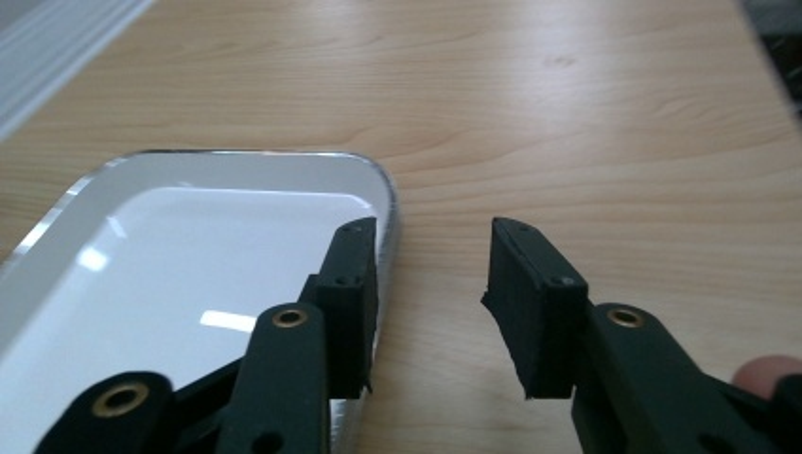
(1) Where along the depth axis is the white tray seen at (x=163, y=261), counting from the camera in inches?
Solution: 7.3 inches from the camera.
